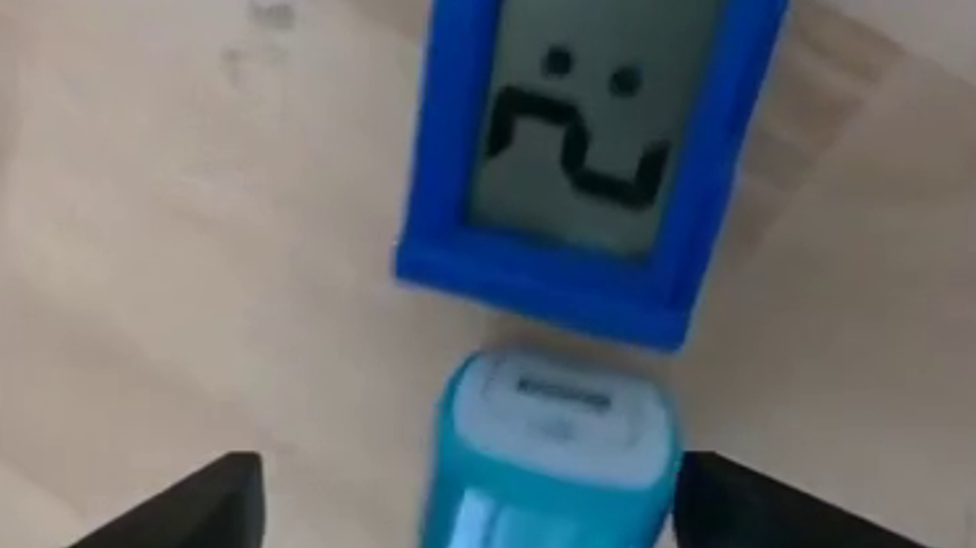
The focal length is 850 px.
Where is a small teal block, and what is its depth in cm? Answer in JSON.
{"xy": [552, 528], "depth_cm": 9.9}
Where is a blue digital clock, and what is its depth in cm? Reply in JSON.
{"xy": [617, 58], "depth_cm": 8.8}
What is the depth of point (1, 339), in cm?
16.6
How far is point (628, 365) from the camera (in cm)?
11.7
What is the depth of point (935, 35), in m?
0.088
